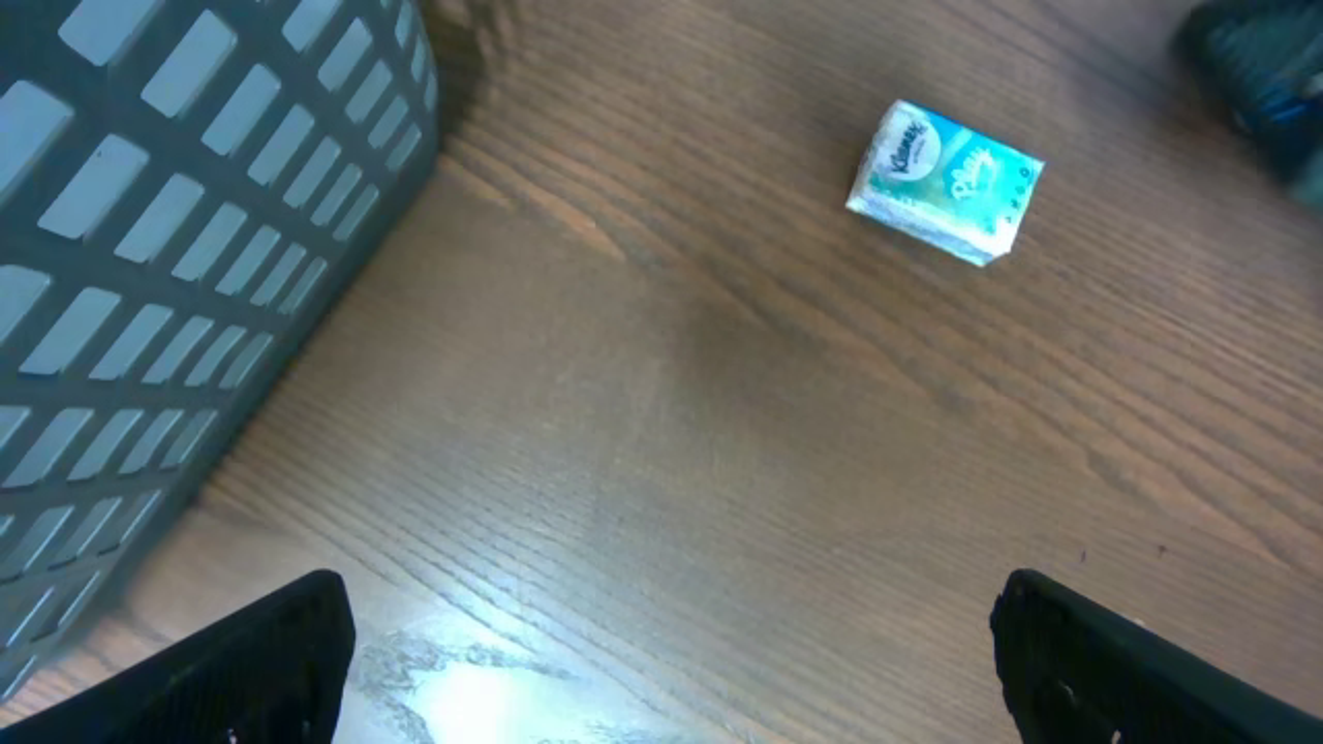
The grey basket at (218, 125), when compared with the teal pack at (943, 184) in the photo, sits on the left.
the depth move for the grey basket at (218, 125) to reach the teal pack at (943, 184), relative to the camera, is farther
